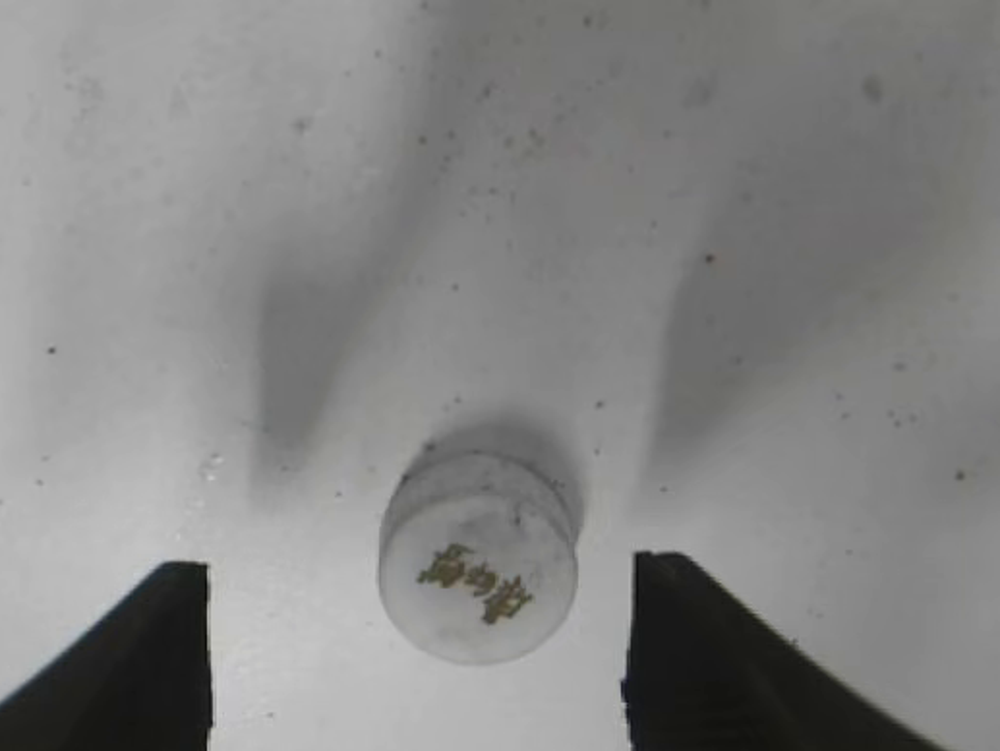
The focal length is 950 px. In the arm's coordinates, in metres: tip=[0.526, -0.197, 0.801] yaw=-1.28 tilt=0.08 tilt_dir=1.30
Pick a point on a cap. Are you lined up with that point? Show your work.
Cap: pixel (478, 558)
Going straight down, the gripper lands at: (426, 581)
Gap right in the image ≈ 0.007 m
Gap up in the image ≈ 0.003 m
Image right, in the arm's axes = (cos(yaw), sin(yaw)) = (cos(-1.28), sin(-1.28)) = (0.287, -0.958)
Image up, in the arm's axes = (-sin(yaw), cos(yaw)) = (0.958, 0.287)
Move = gap right * image right + gap up * image up = 0.007 * (0.287, -0.958) + 0.003 * (0.958, 0.287) = (0.005, -0.006) m
Goal = tip + move = (0.526, -0.197) + (0.005, -0.006) = (0.531, -0.203) m
Distance to move = sqrt(0.005^2 + (-0.006)^2) = 0.008 m
Lined up (within 0.02 m)? 0.008 < 0.02, so yes
